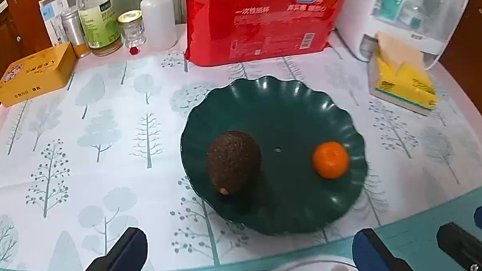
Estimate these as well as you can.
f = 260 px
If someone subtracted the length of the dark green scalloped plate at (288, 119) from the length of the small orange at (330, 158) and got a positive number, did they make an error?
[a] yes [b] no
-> a
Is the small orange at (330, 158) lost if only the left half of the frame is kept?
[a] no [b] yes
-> b
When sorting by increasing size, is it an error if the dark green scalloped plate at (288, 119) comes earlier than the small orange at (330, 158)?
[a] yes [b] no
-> a
